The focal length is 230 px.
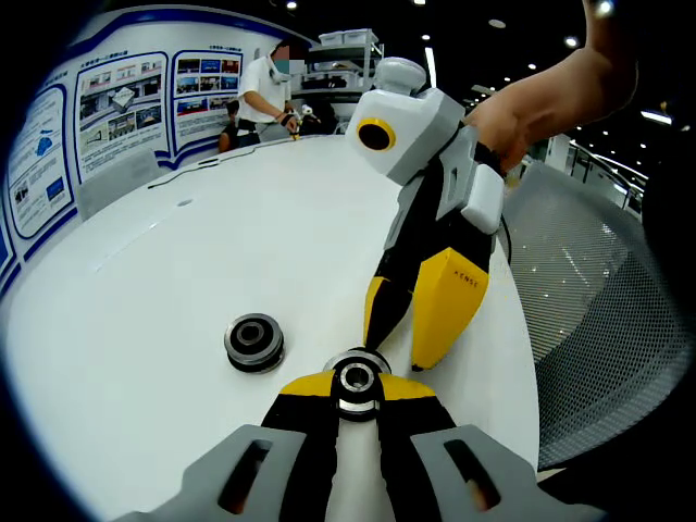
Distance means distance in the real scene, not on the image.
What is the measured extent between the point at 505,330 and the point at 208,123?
9.001ft

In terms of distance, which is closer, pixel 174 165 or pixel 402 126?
pixel 402 126

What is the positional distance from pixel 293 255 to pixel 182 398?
0.600ft

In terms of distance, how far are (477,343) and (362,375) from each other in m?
0.103

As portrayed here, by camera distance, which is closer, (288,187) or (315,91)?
(288,187)

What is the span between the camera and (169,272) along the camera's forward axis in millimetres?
210

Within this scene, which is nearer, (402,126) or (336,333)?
(402,126)

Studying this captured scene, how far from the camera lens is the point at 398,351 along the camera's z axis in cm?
15.7

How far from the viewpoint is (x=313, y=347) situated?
0.515 feet

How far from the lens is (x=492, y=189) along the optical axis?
8.5 centimetres

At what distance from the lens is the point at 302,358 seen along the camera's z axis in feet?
0.488

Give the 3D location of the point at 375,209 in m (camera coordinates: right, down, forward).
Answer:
(0.037, -0.091, 0.359)

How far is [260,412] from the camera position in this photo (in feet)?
0.370

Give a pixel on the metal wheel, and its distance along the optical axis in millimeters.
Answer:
(357, 376), 125 millimeters

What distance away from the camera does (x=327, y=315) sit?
0.596ft

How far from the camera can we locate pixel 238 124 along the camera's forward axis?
1.279 meters

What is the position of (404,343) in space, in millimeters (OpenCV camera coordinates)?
(39, 57, 163)

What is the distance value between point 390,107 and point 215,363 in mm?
207
